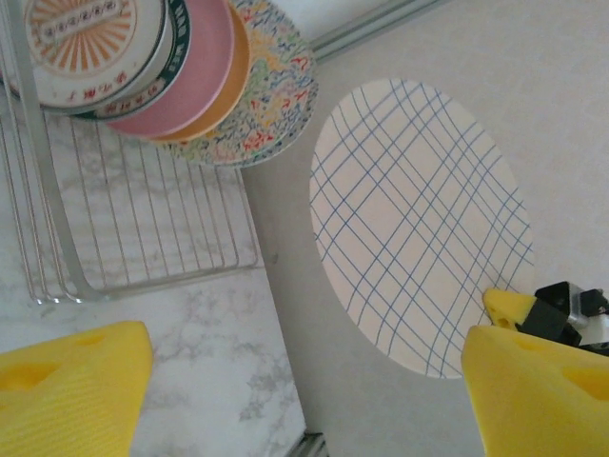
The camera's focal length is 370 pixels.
Prompt: From the tips of the fingers, how far is it to the multicolour-speckled plate seen at (271,106) in cm? Return JSON.
Response: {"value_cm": 44.7}

Prompt: Looking down the gripper's axis, how far ahead of the tips is the orange-tan plate seen at (235,77) in cm? Return JSON.
Response: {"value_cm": 37.2}

Prompt: my fingertips and the plain pink plate seen at (195,80): how far apart in cm? Return JSON.
Response: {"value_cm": 36.1}

